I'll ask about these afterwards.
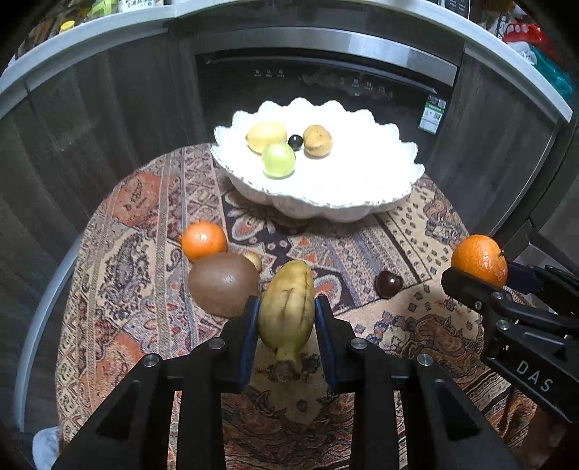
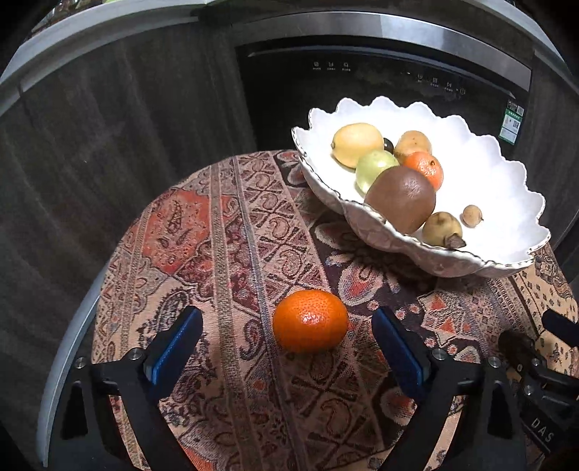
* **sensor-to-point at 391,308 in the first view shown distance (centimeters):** 19.8
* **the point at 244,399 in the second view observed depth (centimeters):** 12.1
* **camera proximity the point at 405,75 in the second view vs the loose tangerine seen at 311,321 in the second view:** loose tangerine seen at 311,321 in the second view
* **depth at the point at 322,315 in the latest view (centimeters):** 11.6
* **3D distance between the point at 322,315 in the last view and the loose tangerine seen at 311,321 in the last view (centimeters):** 0.7
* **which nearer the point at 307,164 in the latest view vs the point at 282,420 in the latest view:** point at 282,420 in the latest view
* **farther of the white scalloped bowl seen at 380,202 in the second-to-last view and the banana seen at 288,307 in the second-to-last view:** white scalloped bowl
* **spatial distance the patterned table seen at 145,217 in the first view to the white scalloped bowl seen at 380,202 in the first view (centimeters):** 29.6
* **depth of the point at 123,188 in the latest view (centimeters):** 28.0
